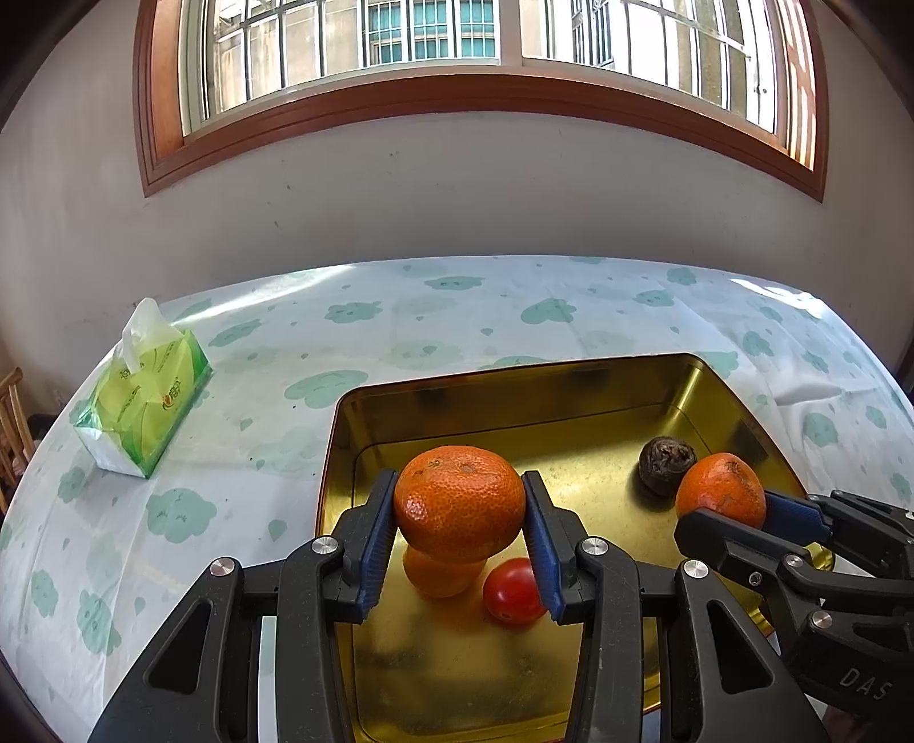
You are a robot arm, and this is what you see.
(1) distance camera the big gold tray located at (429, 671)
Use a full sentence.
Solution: The distance from the camera to the big gold tray located at (429, 671) is 0.116 m.
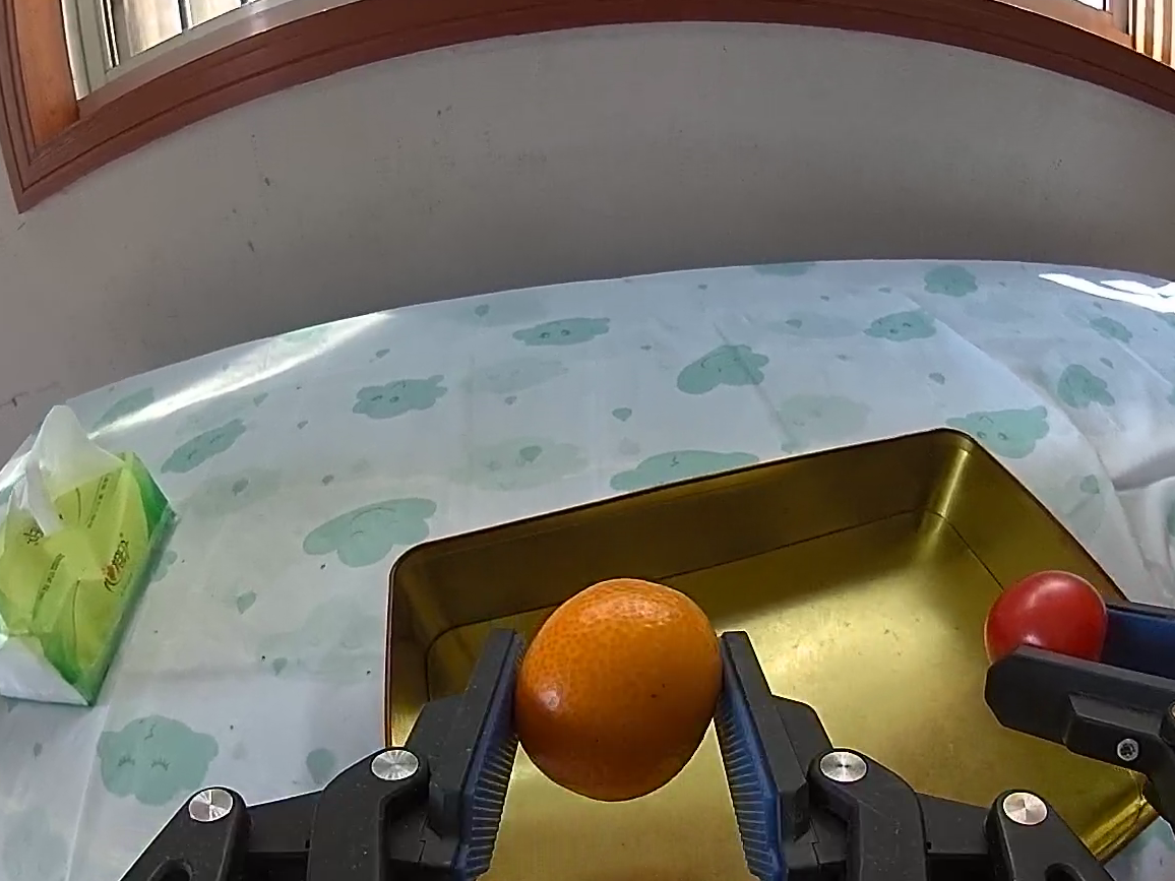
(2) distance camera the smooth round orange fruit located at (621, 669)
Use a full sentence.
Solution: The distance from the camera to the smooth round orange fruit located at (621, 669) is 0.096 m.
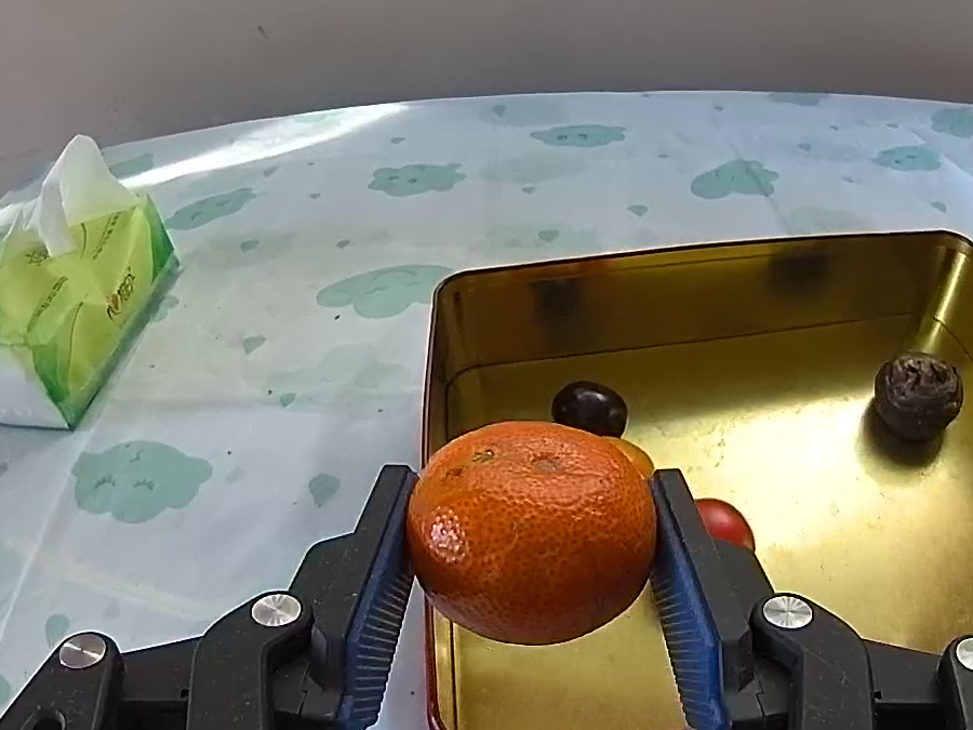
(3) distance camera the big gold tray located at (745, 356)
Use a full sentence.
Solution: The distance from the camera to the big gold tray located at (745, 356) is 0.273 m.
